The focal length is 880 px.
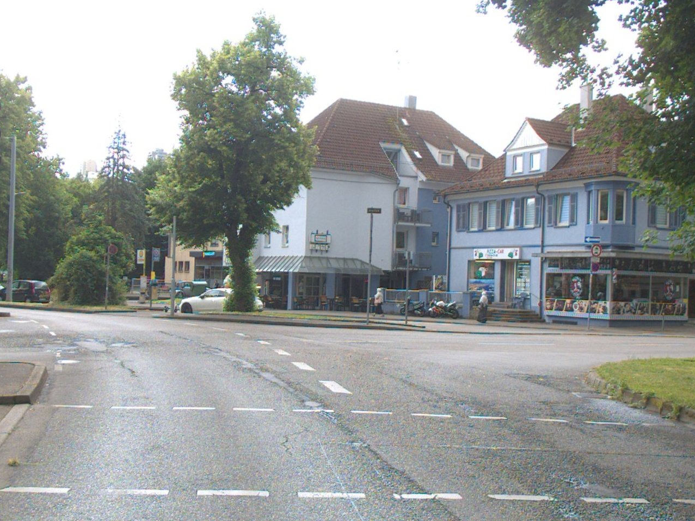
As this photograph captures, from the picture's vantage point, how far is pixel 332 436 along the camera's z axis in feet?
28.0

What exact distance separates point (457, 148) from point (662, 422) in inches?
2182

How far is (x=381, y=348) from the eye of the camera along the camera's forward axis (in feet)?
70.2

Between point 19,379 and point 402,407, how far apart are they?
517 cm

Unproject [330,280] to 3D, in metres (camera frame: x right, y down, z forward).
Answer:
(-1.15, 1.26, 57.35)

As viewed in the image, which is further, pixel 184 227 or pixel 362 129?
pixel 362 129

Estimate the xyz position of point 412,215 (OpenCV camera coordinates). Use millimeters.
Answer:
(4463, -2989, 60978)

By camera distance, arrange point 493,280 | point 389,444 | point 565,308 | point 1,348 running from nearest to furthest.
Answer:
point 389,444
point 1,348
point 565,308
point 493,280

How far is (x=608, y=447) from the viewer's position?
8828mm

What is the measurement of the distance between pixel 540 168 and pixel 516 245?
429cm

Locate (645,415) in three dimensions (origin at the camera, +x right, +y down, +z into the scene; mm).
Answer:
(3814, 1895, 11462)

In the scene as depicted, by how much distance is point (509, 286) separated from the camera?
5131cm

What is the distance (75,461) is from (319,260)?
49.9 metres

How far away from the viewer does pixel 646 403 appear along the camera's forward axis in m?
12.3

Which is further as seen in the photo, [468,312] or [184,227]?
[468,312]

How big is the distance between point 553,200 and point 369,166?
589 inches

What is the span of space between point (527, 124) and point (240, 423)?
43485 mm

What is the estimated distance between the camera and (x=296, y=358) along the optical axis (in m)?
17.2

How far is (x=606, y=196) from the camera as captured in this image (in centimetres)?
5117

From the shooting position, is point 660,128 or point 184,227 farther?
point 184,227

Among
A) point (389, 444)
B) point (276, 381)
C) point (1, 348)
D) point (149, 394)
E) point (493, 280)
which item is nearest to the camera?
point (389, 444)

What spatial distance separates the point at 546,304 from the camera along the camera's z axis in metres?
48.0

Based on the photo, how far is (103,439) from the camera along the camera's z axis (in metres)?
8.13
